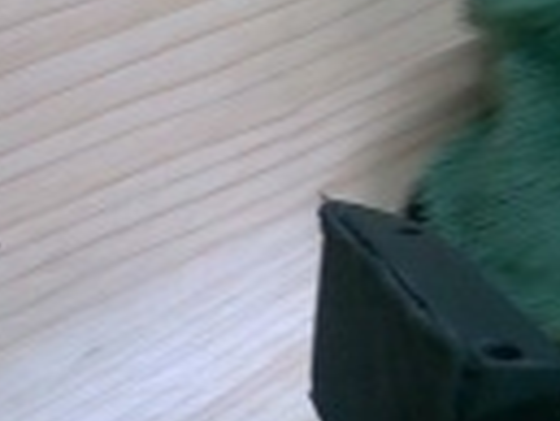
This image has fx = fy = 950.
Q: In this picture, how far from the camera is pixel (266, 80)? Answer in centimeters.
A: 21.1 centimeters
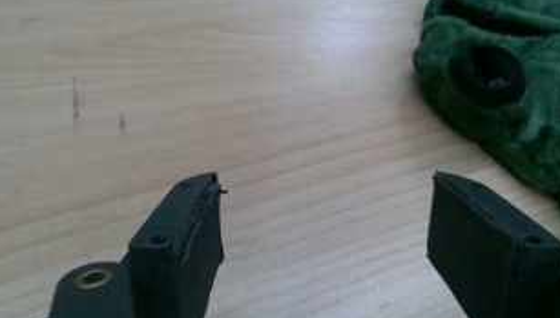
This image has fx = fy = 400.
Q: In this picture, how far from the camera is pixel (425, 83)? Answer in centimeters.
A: 22.1 centimeters
